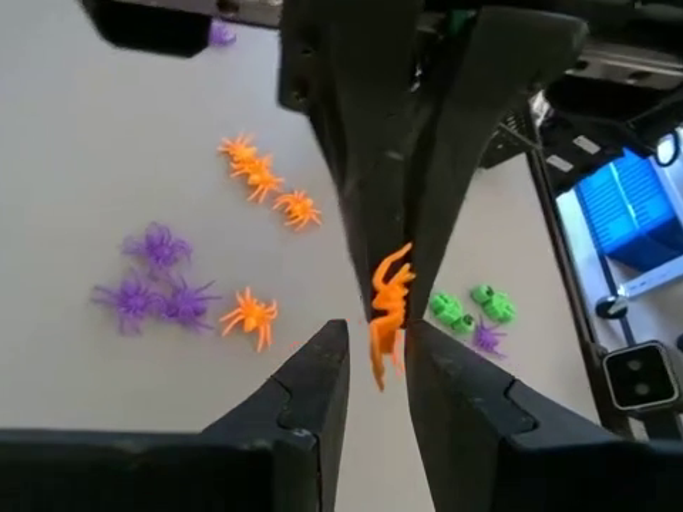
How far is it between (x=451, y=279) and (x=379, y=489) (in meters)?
0.161

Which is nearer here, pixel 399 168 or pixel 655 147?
pixel 399 168

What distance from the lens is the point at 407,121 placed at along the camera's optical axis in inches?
4.44

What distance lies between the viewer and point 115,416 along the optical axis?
0.612 ft

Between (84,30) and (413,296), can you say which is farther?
(84,30)

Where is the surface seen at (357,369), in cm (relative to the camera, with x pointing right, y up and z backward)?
(0.9, -6.4, -26.0)

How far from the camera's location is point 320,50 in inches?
4.29

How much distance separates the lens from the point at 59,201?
0.219 metres

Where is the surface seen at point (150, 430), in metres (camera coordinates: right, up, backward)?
(-0.084, -0.077, -0.197)

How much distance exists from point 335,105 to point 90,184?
176mm

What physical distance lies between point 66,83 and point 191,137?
0.241 ft

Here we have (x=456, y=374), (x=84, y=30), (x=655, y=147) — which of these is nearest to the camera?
(x=456, y=374)

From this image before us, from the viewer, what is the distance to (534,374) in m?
0.335

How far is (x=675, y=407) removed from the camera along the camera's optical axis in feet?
1.080

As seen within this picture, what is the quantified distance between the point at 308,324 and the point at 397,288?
15.3cm

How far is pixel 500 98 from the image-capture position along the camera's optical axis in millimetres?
109

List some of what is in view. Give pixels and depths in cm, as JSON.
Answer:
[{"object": "orange spider", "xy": [390, 309], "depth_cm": 11.1}]

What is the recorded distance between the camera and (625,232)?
2272 mm
